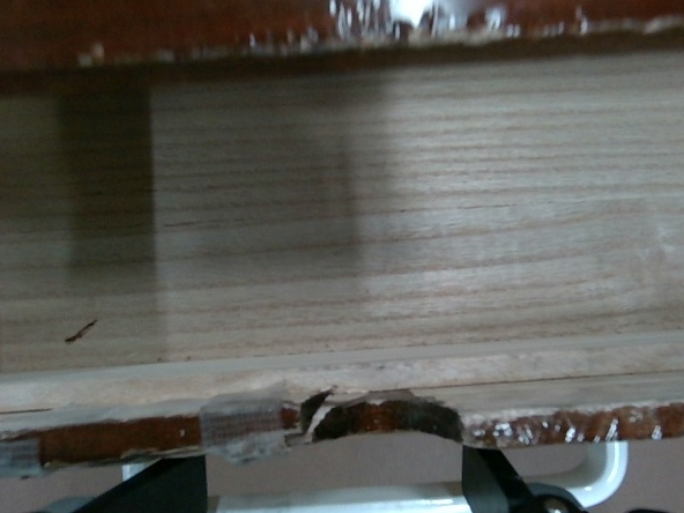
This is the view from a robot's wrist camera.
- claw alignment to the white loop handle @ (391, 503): 0.024 meters to the right, 0.037 meters down.
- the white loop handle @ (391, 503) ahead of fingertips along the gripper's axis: 0.025 meters.
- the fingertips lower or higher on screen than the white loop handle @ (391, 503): Higher.
